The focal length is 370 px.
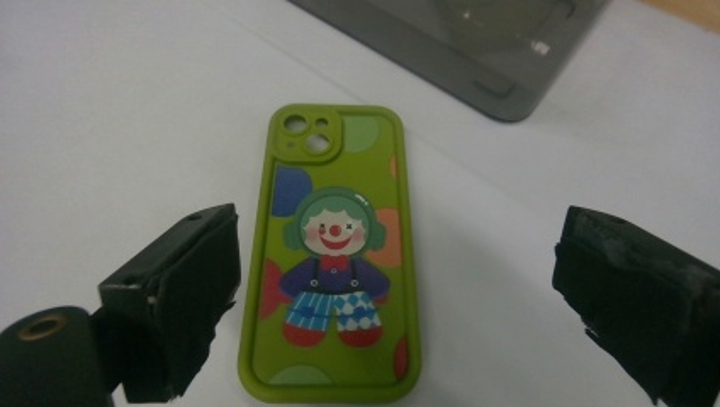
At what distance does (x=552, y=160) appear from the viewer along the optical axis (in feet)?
0.71

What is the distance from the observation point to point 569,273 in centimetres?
8.4

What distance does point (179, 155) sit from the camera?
206 millimetres

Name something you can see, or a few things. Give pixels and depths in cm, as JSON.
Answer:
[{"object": "phone", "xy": [335, 255], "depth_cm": 17.3}]

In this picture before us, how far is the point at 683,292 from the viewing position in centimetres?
6.0

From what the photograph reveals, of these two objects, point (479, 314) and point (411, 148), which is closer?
point (479, 314)

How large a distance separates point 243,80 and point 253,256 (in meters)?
0.12

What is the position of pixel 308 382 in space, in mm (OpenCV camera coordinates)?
(-20, 71, 147)

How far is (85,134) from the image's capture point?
0.687ft

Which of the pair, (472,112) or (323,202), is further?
(472,112)

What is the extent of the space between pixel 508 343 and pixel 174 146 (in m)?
0.20

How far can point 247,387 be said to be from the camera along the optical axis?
0.477 ft

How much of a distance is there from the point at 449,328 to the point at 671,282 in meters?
0.12

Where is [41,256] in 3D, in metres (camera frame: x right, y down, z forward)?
(-0.152, 0.025, 0.176)

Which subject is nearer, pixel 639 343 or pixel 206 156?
pixel 639 343

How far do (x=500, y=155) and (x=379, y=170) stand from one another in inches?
3.00

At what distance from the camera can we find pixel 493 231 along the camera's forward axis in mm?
194

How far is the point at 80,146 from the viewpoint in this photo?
0.20 metres
